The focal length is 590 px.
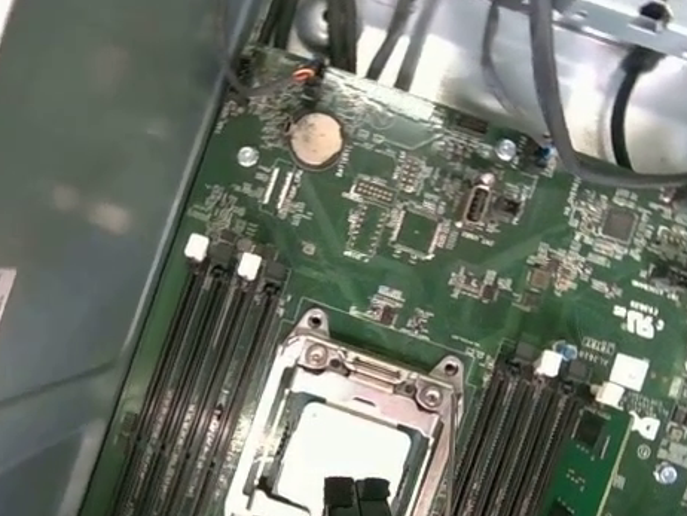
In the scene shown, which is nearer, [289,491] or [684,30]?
[684,30]

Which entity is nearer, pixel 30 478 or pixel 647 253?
pixel 30 478

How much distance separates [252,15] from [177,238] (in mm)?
92

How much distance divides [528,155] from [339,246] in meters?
0.08

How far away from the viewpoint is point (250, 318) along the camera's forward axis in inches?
8.90

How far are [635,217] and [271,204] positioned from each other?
14.2cm

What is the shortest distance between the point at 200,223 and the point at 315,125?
0.06m

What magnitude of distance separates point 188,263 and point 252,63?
8.2 cm

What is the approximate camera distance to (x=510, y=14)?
0.818 ft

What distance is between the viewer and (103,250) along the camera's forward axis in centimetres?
17.2

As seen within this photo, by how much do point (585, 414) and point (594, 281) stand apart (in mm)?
51

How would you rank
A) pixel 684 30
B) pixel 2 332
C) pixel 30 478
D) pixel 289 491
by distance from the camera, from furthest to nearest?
1. pixel 289 491
2. pixel 30 478
3. pixel 684 30
4. pixel 2 332

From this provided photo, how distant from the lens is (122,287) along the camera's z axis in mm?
198

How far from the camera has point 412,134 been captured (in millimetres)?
233

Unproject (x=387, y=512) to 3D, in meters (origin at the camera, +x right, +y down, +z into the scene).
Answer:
(0.010, 0.057, 0.130)

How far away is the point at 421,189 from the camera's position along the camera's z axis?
0.23 meters

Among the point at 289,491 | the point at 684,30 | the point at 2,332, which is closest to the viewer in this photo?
the point at 2,332

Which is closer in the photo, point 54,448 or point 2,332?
point 2,332

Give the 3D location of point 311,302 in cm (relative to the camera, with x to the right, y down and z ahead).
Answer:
(-1.3, 1.7, 23.0)

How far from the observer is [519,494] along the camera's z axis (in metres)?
0.23

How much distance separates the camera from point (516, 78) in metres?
0.25

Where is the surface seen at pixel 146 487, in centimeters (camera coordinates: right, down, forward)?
(-7.7, 8.9, 22.3)

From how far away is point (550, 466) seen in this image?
0.22 meters
